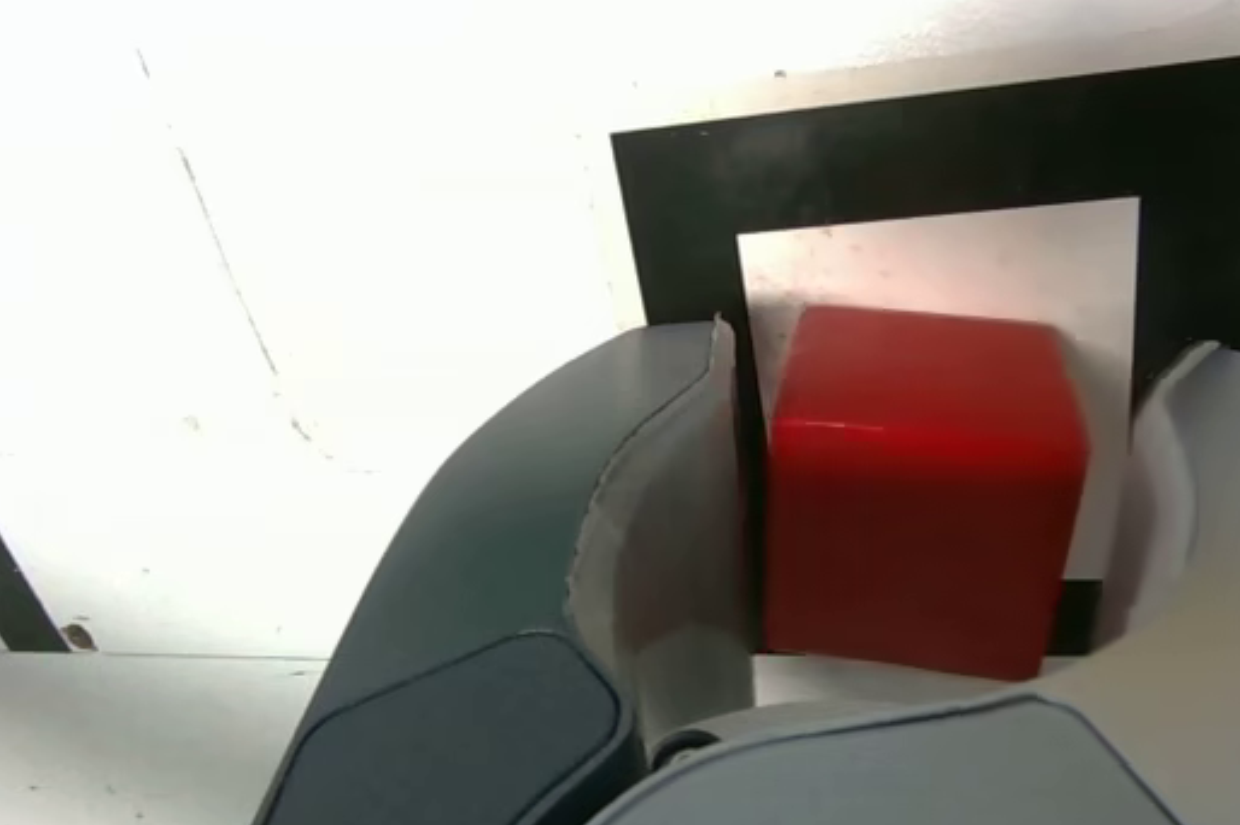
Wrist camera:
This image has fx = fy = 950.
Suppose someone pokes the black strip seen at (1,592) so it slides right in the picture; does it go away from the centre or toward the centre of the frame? toward the centre
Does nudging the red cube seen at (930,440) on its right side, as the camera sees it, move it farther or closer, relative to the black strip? closer
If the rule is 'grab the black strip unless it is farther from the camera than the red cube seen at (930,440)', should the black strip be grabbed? no
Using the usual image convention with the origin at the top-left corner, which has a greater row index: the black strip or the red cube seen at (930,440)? the black strip
